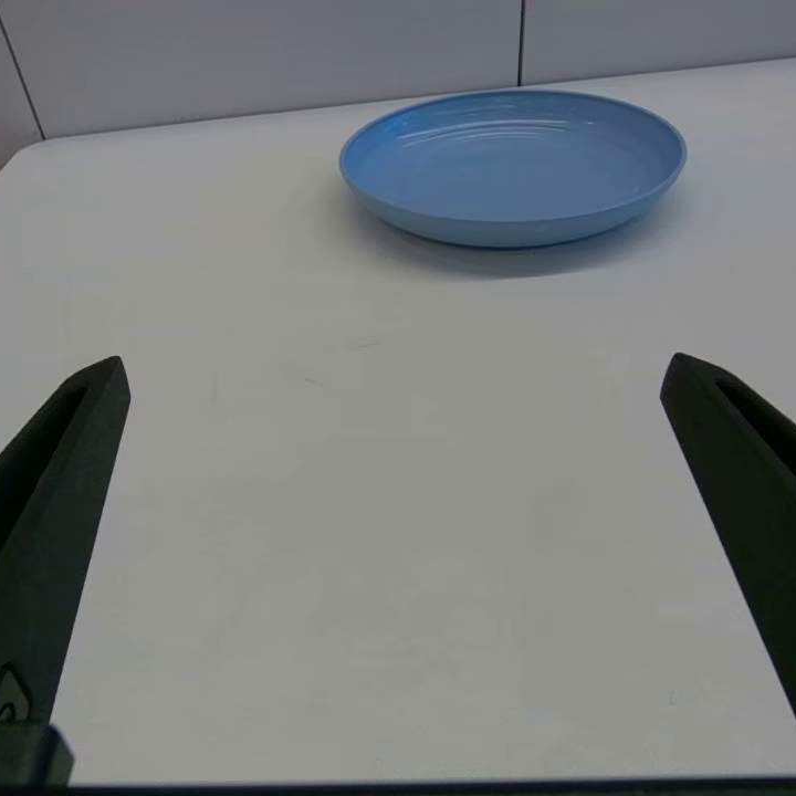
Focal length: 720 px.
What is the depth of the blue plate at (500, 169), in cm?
41.5
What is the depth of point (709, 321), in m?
0.322
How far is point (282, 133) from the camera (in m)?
0.554
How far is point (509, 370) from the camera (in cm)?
31.0
